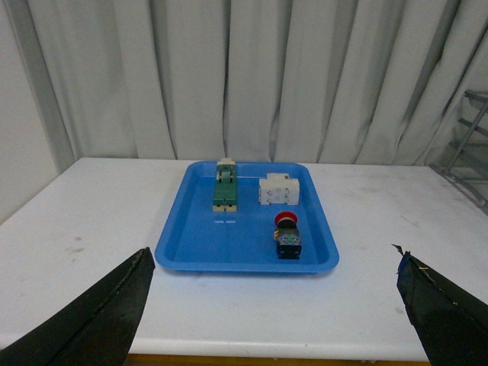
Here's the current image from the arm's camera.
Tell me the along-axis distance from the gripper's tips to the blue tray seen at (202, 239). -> 32cm
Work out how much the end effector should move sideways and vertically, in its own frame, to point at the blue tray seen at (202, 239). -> 8cm to the left, 26cm down
